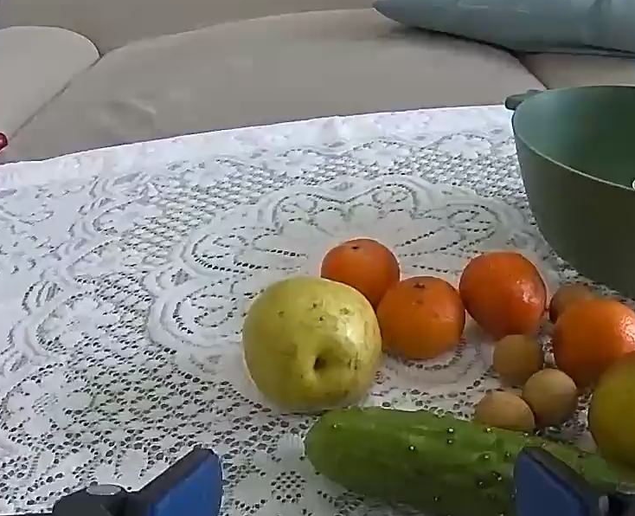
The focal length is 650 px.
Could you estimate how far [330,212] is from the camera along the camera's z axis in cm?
47.2

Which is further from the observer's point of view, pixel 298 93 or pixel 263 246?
pixel 298 93

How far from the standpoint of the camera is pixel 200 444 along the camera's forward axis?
0.943 feet

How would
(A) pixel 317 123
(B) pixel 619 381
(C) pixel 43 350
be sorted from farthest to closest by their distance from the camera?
1. (A) pixel 317 123
2. (C) pixel 43 350
3. (B) pixel 619 381

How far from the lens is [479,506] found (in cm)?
21.5

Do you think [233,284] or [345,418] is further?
[233,284]

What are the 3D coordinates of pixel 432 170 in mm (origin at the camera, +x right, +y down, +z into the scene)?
(93, -73, 521)

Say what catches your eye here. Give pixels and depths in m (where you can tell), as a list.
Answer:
- green cucumber (433,469): 0.223 m
- yellow pear (311,342): 0.265 m
- beige sofa (276,14)

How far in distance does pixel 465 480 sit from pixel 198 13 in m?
1.246

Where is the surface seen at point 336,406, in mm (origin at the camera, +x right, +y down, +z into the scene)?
(8, 65, 278)

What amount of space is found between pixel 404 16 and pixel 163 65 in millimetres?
361

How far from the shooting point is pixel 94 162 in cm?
63.4

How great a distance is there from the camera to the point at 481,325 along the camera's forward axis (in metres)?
0.338

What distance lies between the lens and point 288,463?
27.3cm

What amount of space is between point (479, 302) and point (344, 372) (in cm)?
8.5

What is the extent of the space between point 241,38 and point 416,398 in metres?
0.825

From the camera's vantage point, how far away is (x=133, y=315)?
0.387 metres

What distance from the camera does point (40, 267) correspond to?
45.7 cm
